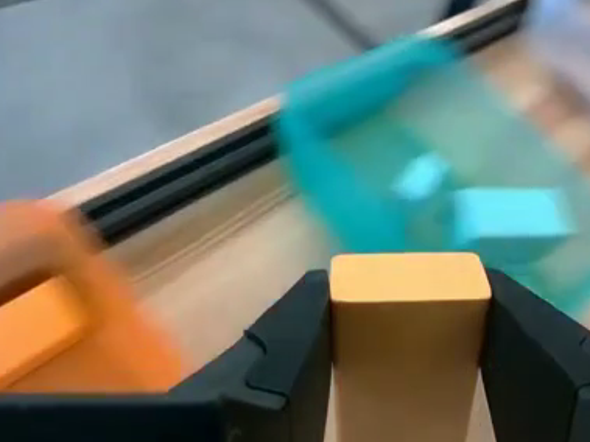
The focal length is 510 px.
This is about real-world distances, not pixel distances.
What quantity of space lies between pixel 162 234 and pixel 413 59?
0.624ft

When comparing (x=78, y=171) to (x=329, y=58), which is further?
(x=329, y=58)

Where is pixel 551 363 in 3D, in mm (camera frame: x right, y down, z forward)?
(34, 19, 63)

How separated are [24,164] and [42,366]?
114.3 centimetres

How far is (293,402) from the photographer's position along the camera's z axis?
6.8 cm

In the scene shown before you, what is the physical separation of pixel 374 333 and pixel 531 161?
248 millimetres

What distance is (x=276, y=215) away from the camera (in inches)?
11.97

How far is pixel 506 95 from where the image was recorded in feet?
1.28

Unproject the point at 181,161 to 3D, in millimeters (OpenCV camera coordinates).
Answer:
(-63, -34, 295)

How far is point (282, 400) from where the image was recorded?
63mm

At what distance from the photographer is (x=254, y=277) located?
0.28 metres

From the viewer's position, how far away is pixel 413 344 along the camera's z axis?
0.09 m

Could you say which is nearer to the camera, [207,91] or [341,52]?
[207,91]

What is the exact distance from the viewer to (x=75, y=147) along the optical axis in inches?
50.92

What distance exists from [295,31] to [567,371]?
1698 millimetres

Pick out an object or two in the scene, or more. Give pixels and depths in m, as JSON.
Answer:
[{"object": "orange block", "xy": [411, 346], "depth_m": 0.093}]

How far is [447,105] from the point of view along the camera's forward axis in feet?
1.09
